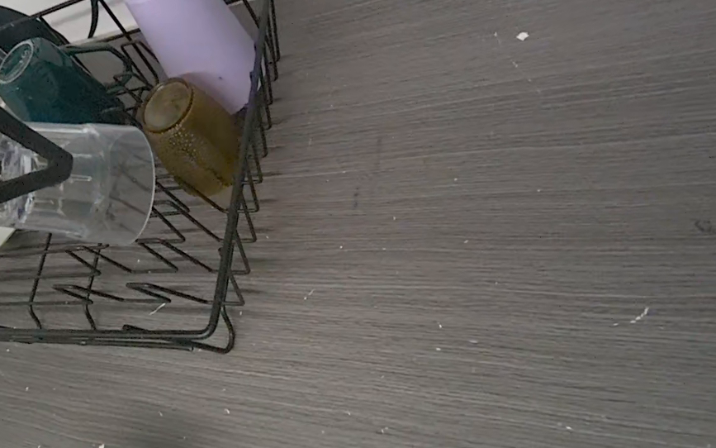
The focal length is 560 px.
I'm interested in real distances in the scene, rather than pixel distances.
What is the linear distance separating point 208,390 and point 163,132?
189mm

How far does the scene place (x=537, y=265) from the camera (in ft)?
1.26

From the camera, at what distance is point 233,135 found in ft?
1.46

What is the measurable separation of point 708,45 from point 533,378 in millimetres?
233

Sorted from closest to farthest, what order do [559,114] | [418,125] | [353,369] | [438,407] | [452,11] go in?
[438,407] → [353,369] → [559,114] → [418,125] → [452,11]

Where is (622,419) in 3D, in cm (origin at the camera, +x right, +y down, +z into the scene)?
(13.4, 9.6, 33.8)

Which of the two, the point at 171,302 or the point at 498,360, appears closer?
the point at 498,360

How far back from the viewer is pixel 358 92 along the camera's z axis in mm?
494

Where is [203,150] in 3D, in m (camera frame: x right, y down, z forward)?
(-0.124, -0.054, 0.420)

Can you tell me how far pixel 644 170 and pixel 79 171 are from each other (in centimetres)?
35.2

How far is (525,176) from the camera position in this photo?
413mm

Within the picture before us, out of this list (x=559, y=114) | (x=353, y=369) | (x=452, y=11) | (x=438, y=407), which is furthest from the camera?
(x=452, y=11)

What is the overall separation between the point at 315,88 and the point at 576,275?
0.864ft

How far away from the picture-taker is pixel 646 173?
1.276 ft

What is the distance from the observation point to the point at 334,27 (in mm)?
540

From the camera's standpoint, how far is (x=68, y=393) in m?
0.46

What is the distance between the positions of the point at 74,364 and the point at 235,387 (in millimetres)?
175

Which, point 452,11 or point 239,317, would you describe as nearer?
point 239,317

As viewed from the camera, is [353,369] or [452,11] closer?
[353,369]

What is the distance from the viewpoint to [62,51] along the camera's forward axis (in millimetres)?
474

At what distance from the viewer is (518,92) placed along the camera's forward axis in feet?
1.46

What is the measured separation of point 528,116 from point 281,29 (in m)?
0.27

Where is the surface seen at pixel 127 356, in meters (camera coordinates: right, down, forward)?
(-0.201, 0.108, 0.454)
